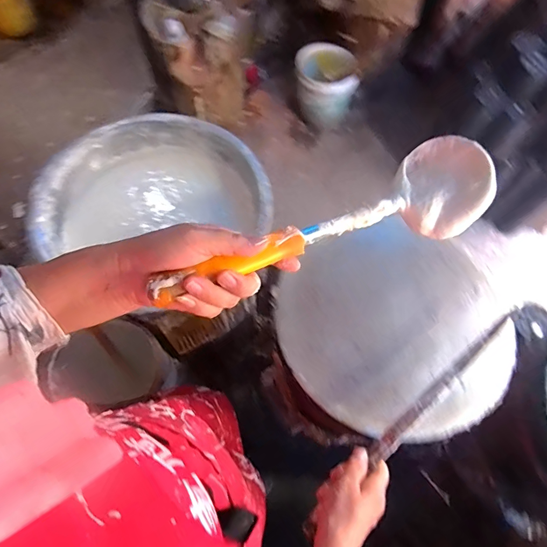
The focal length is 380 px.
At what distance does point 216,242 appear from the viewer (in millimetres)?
311

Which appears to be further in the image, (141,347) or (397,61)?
(397,61)

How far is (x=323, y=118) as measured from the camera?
1755mm

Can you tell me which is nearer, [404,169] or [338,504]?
[338,504]

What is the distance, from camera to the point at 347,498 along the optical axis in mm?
394

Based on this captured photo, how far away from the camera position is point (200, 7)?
1483mm

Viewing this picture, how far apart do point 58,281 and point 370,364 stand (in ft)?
1.34

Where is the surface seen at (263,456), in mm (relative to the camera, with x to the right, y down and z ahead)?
(-33, 629, 1276)

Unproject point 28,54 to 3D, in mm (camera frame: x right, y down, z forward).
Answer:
(-1237, -1102, 2029)

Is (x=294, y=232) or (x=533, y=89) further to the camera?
(x=533, y=89)

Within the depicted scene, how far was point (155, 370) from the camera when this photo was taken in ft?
3.18

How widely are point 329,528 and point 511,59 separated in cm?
193.4

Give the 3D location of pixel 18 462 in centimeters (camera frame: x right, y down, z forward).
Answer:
(-13.8, 10.3, 20.8)

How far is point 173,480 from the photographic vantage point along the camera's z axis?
319mm

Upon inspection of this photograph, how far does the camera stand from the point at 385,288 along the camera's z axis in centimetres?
59.3

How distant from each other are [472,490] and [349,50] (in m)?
1.74

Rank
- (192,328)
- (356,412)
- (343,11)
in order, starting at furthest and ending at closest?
(343,11) > (192,328) > (356,412)

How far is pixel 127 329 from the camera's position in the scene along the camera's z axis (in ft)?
3.18

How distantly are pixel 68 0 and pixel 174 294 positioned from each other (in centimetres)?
251.8

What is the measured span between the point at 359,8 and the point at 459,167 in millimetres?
1508

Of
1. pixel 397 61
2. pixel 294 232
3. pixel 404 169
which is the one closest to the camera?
pixel 294 232

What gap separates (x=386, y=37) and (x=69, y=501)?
189.2 cm

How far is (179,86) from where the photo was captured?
63.50 inches
